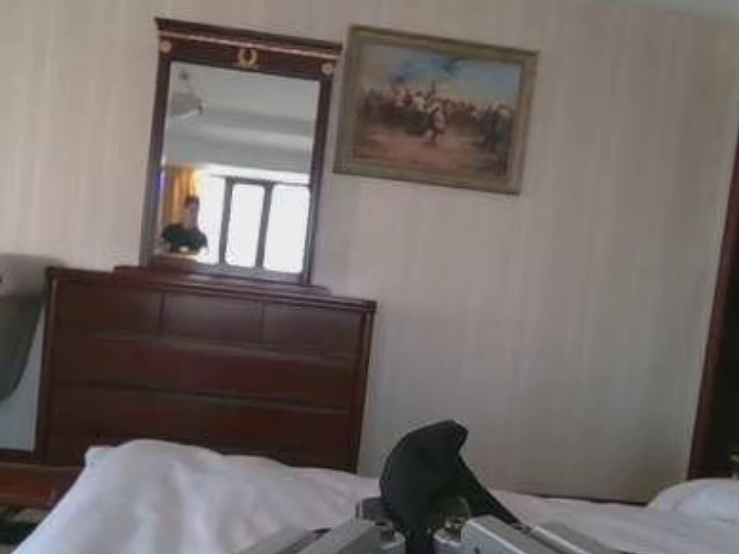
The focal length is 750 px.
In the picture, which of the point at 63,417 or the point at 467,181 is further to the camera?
the point at 467,181

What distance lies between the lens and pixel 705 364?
3.337 meters

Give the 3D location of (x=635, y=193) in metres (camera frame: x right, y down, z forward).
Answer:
(1.173, -0.366, 3.355)

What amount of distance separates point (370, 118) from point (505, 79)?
1.995 feet

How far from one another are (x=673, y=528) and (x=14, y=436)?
267.4cm

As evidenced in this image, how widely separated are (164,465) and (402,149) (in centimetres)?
231.0

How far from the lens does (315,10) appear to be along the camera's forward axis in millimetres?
3197

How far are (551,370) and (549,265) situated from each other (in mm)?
464

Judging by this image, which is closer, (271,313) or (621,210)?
(271,313)

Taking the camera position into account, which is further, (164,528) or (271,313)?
(271,313)

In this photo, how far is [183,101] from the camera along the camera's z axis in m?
3.090

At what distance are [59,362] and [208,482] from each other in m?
1.776

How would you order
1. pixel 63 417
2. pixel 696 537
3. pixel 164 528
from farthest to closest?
1. pixel 63 417
2. pixel 696 537
3. pixel 164 528

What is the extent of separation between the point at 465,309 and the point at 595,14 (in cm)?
138.9

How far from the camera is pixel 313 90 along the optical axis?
3.150 m

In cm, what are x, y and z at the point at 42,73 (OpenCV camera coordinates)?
(-131.6, -81.7, 307.6)

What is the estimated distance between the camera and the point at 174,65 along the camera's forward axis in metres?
3.083

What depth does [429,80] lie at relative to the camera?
3.238 metres

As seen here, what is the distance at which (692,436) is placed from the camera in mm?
3342

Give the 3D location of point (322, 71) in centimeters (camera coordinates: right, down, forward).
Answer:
(-19.1, -83.5, 314.0)

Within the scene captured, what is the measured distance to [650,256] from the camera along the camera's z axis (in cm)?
336.3

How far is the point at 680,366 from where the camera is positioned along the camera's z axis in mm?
3378

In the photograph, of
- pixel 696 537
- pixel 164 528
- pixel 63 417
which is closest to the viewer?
pixel 164 528
